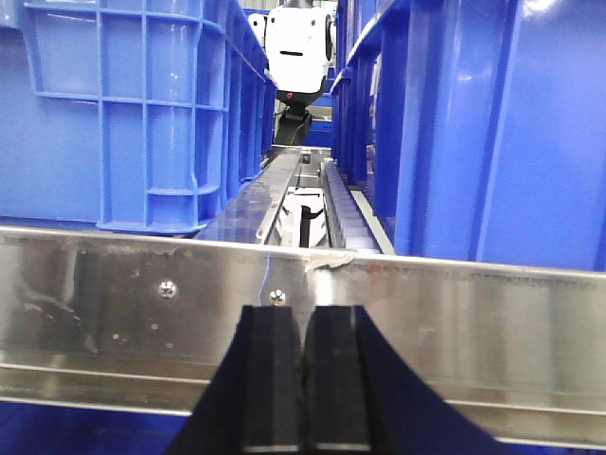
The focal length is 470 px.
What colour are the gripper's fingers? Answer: The gripper's fingers are black.
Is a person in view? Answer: No, nobody is visible.
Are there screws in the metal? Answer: Yes, two are visible.
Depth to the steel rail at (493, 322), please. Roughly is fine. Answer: 9 in
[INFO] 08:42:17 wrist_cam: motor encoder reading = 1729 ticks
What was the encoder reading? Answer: The encoder reading was 1729 ticks.
